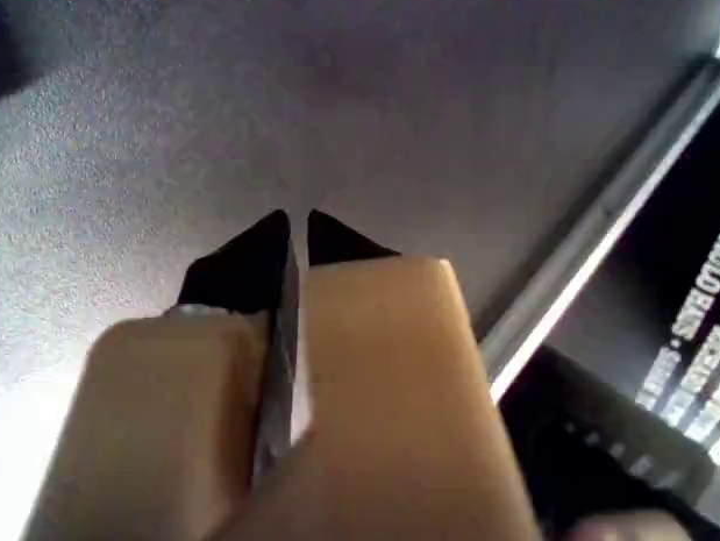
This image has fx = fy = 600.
Query: what is distance of point (7,230) to the camera
Result: 183 mm
Query: Can you tell how far point (116,107) is from the camera?
Result: 185 mm
Query: Can you estimate how far point (101,157) is from point (7,230)?
Result: 36 mm
Query: If I drew a straight line from point (314,37) to point (94,293), how long would it be?
Result: 122 mm
Query: Depth comparison between point (556,297) and point (145,107): which is farther?
Result: point (556,297)
Query: What depth does the camera see point (314,37) at?
Result: 216 mm
Query: Give me the range from the camera to point (101,157).
Result: 191 mm
Query: Point (94,293) is how far from the camera?
Result: 217 mm
